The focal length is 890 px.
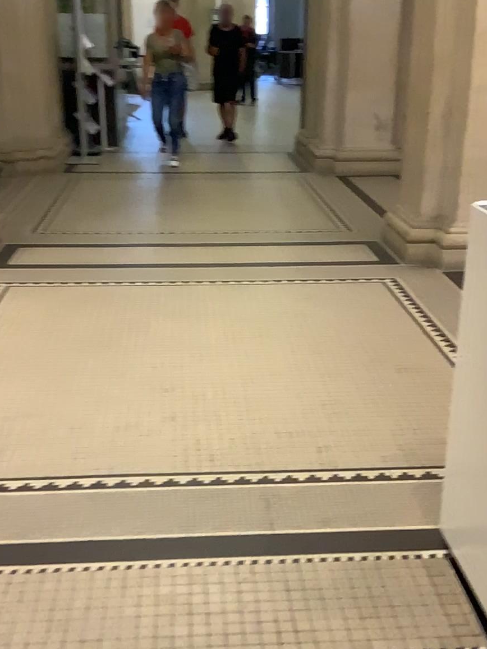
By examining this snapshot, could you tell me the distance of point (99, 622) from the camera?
2229mm

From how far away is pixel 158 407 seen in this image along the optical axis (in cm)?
355

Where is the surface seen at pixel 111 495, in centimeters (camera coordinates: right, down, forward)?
(-43, 56, 287)

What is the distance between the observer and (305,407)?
355 centimetres

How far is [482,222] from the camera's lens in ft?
6.93

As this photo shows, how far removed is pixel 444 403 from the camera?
11.9 feet

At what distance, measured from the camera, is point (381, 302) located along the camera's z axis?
4911 mm

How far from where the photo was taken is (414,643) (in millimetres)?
2150

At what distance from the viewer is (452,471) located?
237 cm

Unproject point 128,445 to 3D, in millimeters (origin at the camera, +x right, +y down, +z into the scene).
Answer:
(-416, 441, 3222)

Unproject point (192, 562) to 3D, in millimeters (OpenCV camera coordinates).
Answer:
(-147, 681, 2505)

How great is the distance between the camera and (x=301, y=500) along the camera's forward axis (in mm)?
2844
